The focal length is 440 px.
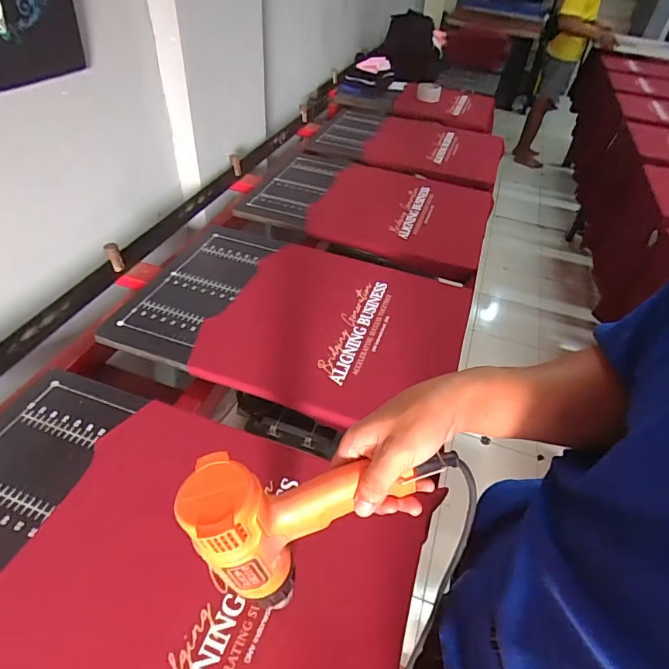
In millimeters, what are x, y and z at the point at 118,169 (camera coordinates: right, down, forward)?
(-484, -370, 990)

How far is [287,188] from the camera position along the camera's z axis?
1.227m

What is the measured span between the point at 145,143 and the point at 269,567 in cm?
100.7

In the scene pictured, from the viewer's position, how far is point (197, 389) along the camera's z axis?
790 mm

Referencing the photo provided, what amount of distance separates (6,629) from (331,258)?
0.796 m

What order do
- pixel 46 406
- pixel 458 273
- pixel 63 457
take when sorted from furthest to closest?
pixel 458 273, pixel 46 406, pixel 63 457

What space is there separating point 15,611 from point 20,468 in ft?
0.580

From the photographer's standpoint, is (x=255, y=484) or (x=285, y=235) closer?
(x=255, y=484)

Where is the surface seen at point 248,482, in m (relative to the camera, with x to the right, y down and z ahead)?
(-0.065, 0.113, 0.338)

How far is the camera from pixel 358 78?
189.4 centimetres

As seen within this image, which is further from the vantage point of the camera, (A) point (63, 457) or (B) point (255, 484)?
(A) point (63, 457)

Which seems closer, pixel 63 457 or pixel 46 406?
pixel 63 457

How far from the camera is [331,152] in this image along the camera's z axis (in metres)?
1.494

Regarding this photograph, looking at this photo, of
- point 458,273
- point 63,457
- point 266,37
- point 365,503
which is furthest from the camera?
point 266,37

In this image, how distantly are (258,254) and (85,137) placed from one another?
1.311ft

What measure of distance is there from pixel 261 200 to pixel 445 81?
1.591 meters

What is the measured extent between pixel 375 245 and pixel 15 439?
791 mm

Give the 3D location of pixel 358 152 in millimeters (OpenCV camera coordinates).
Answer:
(81, -624, 1520)

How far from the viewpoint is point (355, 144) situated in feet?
5.054

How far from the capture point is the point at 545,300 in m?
2.518

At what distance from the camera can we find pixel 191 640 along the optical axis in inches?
17.72

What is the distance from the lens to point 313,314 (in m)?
0.822

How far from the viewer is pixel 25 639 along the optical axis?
17.38 inches
